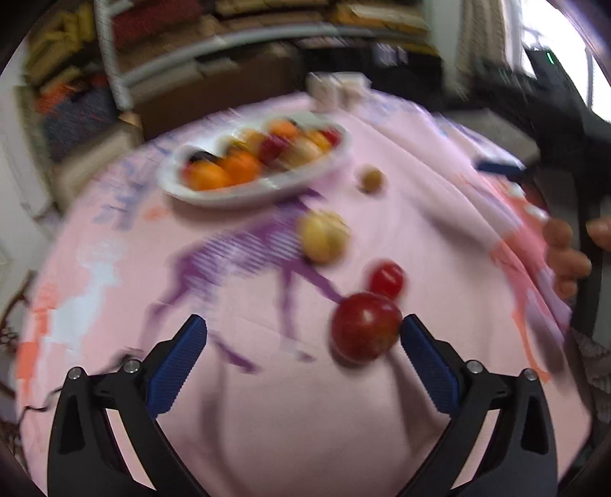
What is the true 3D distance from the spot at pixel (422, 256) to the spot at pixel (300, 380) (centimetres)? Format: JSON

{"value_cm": 13.1}

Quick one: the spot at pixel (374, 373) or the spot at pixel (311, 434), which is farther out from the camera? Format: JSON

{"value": "spot at pixel (374, 373)"}

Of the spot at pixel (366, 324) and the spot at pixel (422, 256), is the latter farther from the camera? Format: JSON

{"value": true}

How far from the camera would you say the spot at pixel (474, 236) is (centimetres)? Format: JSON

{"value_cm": 17.1}

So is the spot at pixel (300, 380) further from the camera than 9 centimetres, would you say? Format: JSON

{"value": true}

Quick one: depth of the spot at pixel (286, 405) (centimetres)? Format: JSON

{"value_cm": 11.4}

